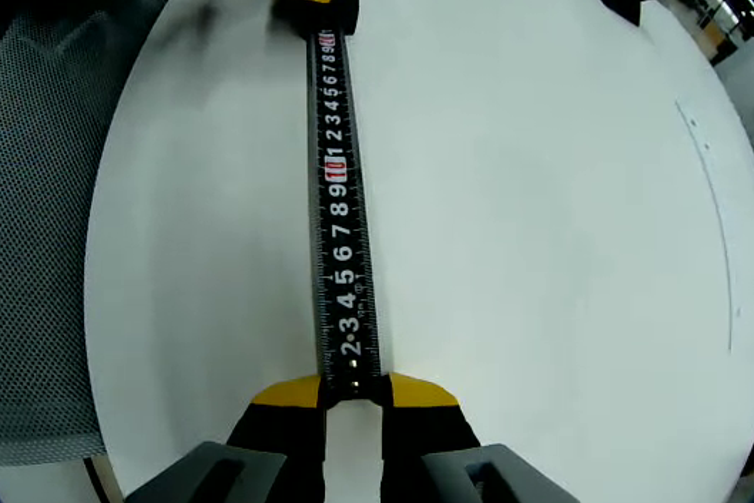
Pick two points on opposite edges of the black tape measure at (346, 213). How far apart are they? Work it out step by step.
Real size ~ 2.3 cm
Edges: (312, 217), (366, 212)
Apparent size = sqrt((366 - 312)**2 + (217 - 212)**2) = 54 px
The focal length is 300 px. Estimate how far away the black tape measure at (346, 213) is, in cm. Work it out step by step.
Distance from the camera = focal length * real size / apparent size = 300 * 2.3 / 54 = 12.8 cm
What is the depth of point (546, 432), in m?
0.112
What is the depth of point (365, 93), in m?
0.164
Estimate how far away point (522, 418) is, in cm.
11.6
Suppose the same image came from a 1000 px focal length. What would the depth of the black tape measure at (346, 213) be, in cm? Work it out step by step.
Distance from the camera = focal length * real size / apparent size = 1000 * 2.3 / 54 = 42.6 cm
